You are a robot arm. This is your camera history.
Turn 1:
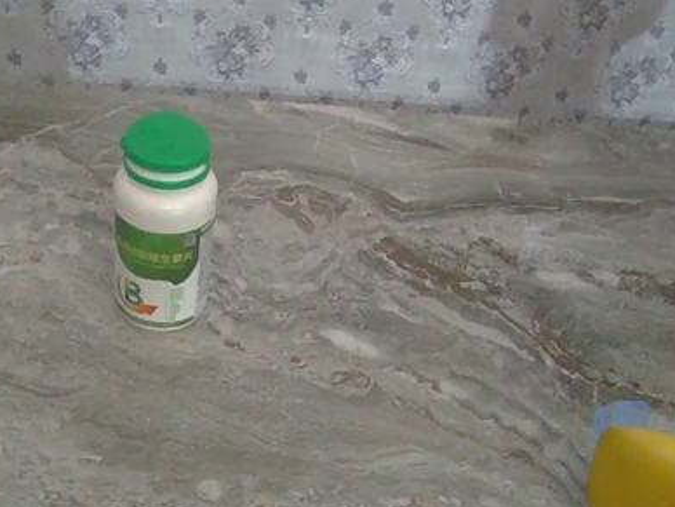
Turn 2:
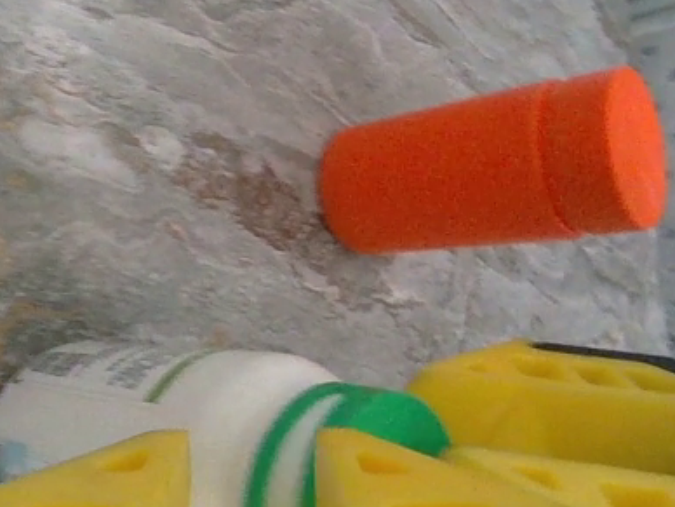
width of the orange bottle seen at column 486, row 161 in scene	49 mm
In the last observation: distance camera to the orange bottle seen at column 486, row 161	217 mm
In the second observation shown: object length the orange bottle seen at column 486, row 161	118 mm
